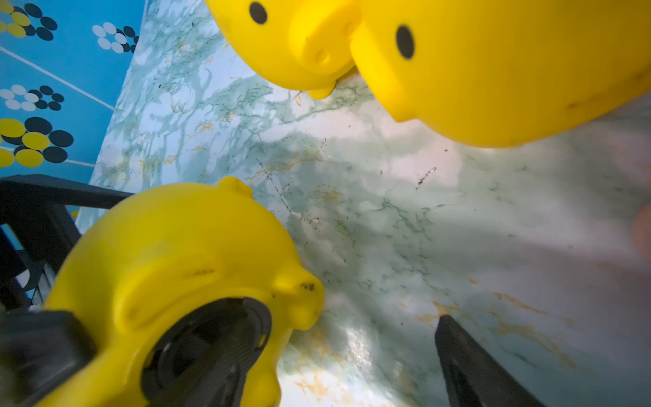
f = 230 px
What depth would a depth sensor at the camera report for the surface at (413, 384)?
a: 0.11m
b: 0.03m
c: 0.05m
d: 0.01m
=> a: 0.11m
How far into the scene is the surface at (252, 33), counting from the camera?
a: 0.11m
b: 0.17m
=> a: 0.11m
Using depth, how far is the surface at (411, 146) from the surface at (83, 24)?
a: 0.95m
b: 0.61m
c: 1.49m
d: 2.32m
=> b: 0.61m
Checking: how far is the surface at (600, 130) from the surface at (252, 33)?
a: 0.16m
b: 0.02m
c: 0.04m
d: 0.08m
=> a: 0.16m
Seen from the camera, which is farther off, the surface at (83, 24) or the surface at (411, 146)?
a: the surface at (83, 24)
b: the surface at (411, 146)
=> a: the surface at (83, 24)
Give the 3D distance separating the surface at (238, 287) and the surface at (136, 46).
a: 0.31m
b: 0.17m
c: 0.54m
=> c: 0.54m
